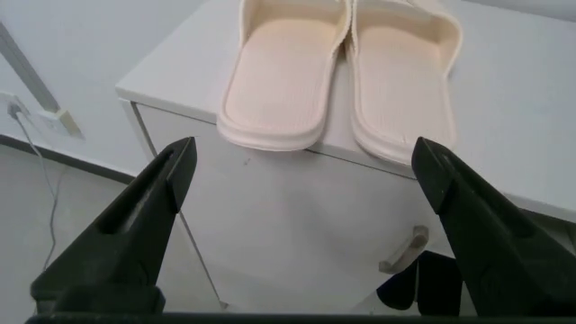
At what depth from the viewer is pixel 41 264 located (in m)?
0.780

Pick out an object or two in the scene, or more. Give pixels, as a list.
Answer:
- small bar handle (402, 249)
